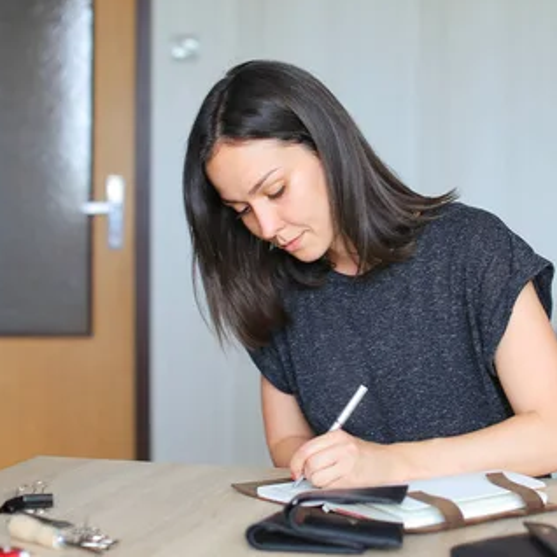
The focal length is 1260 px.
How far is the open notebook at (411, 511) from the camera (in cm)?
140.1
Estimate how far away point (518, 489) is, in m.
1.437
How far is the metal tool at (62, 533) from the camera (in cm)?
133.7
